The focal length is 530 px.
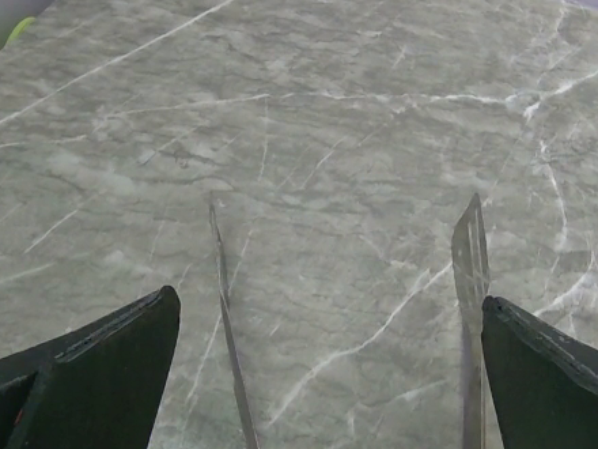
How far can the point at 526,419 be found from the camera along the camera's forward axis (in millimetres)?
106

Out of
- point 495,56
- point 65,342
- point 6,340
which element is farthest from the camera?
point 495,56

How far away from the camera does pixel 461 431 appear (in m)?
0.22

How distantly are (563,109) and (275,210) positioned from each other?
0.698 feet

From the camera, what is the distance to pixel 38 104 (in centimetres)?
31.2

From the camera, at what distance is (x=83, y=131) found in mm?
303

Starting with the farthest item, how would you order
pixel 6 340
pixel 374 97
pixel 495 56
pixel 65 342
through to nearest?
pixel 495 56 → pixel 374 97 → pixel 6 340 → pixel 65 342

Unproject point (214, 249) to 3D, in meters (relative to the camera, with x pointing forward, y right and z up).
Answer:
(0.263, -0.041, -0.012)

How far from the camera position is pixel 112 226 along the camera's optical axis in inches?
10.54

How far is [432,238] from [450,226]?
1.4 cm

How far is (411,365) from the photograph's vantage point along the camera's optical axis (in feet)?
0.77

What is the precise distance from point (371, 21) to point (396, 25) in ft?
0.06

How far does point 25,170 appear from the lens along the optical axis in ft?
0.93

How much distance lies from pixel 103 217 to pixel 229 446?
129 mm

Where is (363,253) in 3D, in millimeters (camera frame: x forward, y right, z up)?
(268, 33, -15)

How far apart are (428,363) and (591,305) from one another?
0.317 feet

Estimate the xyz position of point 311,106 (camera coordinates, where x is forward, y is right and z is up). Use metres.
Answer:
(0.328, 0.008, 0.072)

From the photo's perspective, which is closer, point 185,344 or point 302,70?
point 185,344

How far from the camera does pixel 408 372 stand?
0.763 feet

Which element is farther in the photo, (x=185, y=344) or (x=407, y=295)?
(x=407, y=295)

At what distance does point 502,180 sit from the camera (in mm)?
304

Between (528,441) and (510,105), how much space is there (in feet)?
0.93
